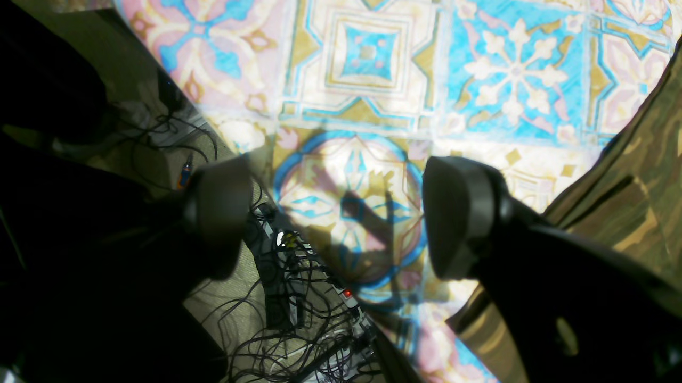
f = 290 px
(1) Give me the depth of the point at (290, 17).
Solution: ~161 millimetres
(2) How far away does the point at (432, 64) sit from the point where this was shot?
Solution: ~168 millimetres
(3) What distance is the point at (296, 99) from the camera at?
Solution: ~158 millimetres
(4) Can you measure the point at (575, 113) to the point at (351, 51)?
Solution: ~141 millimetres
(5) i need the depth for the point at (575, 113)
Solution: ~175 millimetres
(6) Taking 100 millimetres as the threshold, is the point at (422, 130) beyond it from the camera?
Solution: yes
(7) What depth does the camera see the point at (351, 51) at?
Solution: ~164 millimetres
